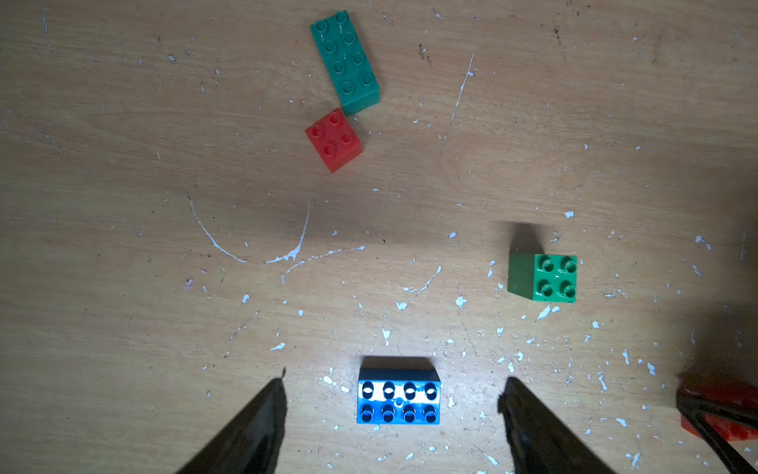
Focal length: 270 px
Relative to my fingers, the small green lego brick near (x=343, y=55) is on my left.
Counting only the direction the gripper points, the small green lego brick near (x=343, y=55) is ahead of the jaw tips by 18.1 cm.
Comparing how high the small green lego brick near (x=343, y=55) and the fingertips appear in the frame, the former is higher.
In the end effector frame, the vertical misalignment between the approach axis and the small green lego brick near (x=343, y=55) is 11.4 cm up.
